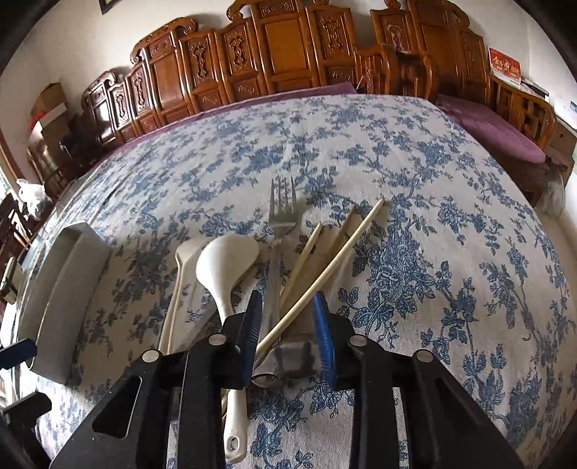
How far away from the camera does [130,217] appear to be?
0.27m

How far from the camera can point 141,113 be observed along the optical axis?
3.413 feet

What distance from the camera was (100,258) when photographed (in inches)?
8.16

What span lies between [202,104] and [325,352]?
4.386ft

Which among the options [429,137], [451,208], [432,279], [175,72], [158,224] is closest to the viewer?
[432,279]

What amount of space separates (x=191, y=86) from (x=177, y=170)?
1.04m

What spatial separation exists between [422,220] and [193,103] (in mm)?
1313

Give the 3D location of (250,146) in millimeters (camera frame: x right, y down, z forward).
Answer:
(-56, -148, 313)

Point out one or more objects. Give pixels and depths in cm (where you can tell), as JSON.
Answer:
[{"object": "purple underlay", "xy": [498, 130]}, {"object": "metal fork", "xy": [281, 231], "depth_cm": 19.2}]

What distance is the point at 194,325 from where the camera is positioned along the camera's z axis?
15.0 cm

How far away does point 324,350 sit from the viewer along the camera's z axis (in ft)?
0.27

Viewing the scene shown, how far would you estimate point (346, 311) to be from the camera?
0.14 meters

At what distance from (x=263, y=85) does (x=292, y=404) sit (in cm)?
122.0

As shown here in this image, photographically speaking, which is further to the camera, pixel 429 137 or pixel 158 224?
pixel 429 137

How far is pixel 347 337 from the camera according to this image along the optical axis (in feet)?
0.28

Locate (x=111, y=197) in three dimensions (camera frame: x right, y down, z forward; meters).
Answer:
(-0.355, -0.093, 0.339)

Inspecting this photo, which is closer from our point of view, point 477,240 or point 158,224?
point 477,240

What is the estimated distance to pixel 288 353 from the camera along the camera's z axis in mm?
122
